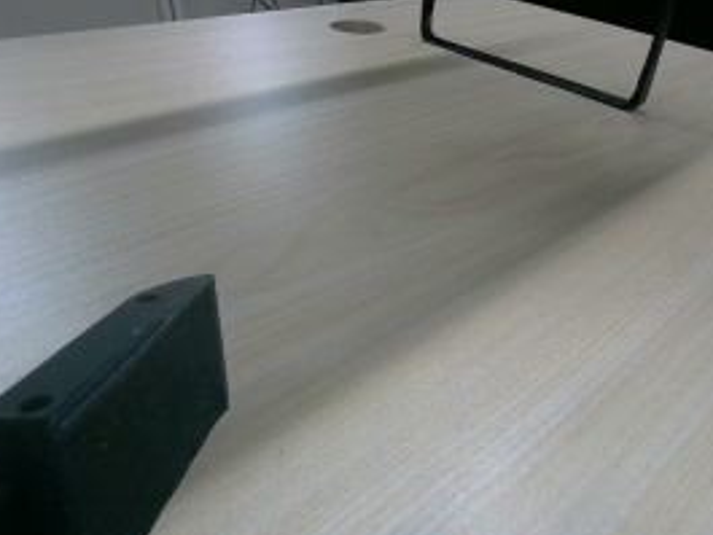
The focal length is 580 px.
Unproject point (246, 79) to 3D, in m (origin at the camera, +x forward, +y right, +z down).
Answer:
(0.390, -0.070, -0.123)

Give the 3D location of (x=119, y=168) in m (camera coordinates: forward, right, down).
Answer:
(0.282, -0.107, -0.046)

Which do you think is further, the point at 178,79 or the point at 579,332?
the point at 178,79

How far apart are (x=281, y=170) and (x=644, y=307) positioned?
0.17m

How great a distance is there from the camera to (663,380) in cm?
17.2

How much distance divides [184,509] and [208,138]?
0.21 m

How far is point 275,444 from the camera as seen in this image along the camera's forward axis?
15.5 cm

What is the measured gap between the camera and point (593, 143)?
1.055ft

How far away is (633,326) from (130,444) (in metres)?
0.17

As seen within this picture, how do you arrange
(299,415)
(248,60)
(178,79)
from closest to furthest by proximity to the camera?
(299,415)
(178,79)
(248,60)

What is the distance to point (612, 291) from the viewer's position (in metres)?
0.21

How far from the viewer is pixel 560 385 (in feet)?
0.56

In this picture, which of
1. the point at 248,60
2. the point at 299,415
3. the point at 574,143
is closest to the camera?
the point at 299,415

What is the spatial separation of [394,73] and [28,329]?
29.8cm

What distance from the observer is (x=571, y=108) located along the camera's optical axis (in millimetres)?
367

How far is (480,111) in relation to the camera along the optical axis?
1.176 ft

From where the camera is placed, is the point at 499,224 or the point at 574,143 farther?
the point at 574,143

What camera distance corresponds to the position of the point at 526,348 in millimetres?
184

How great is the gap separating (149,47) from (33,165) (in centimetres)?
19.6

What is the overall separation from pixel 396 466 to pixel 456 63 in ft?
1.21

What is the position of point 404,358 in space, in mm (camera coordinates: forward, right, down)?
(181, 15, 28)

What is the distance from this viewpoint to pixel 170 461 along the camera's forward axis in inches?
3.01

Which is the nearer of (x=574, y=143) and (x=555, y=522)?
(x=555, y=522)
